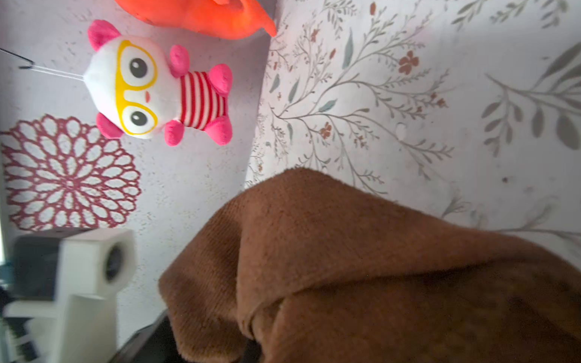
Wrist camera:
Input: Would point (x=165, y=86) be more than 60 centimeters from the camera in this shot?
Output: Nope.
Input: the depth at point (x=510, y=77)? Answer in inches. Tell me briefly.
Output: The camera sees point (x=510, y=77) at a depth of 5.0 inches.
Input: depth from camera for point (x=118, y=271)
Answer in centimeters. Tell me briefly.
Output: The estimated depth of point (x=118, y=271) from the camera is 12.8 centimeters.
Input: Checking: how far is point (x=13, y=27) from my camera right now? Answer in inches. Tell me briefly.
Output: From the viewpoint of this photo, point (x=13, y=27) is 13.2 inches away.
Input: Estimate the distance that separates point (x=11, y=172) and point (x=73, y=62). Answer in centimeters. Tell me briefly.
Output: A string stretched from point (x=11, y=172) to point (x=73, y=62) would measure 19.5 centimeters.
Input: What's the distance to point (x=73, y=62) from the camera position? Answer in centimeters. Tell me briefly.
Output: From where the picture was taken, point (x=73, y=62) is about 37.4 centimeters away.
